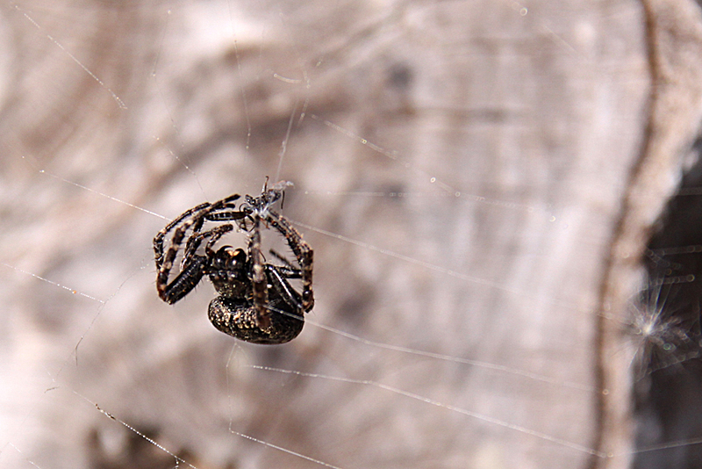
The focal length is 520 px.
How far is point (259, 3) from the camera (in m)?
0.067
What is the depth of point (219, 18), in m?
0.069
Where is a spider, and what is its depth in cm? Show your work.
Location: (239, 268)
Edge pixels: (176, 219), (303, 319)
Size in pixels = √((303 - 176)² + (319 - 219)²) = 162 px
Real size ≈ 1.7 cm
Distance = focal length · real size / size in pixels = 520 · 1.7 / 162 = 5.5 cm
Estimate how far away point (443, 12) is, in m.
0.063
